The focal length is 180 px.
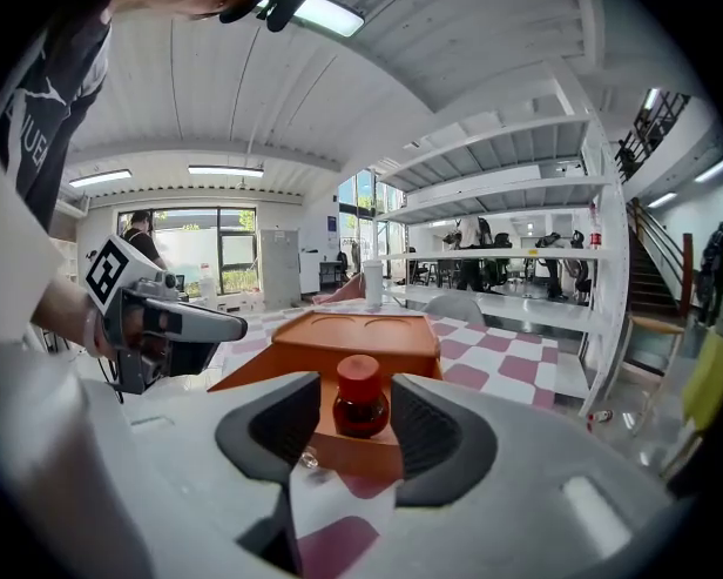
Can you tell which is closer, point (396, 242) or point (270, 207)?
point (270, 207)

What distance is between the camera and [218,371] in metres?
0.255

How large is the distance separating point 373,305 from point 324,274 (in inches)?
167.19

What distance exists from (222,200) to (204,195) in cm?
46.2

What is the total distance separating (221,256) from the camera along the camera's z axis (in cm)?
356.1

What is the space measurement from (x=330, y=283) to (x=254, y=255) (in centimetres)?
217.8

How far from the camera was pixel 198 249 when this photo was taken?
320.7 centimetres

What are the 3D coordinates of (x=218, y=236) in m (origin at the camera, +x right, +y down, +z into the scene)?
(-3.418, -1.272, 3.461)

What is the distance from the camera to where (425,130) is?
66.94 inches

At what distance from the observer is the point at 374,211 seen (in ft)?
5.739

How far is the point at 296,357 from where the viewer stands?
24.8 centimetres

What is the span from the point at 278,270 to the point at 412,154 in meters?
6.020

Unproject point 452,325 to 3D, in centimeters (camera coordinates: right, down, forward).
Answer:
(25.9, 10.3, 47.1)

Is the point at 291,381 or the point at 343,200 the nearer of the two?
the point at 291,381

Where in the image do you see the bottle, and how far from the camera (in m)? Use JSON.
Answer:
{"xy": [360, 399], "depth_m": 0.110}

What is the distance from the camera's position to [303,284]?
4198mm

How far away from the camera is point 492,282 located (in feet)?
8.252

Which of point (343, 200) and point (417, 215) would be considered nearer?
point (417, 215)
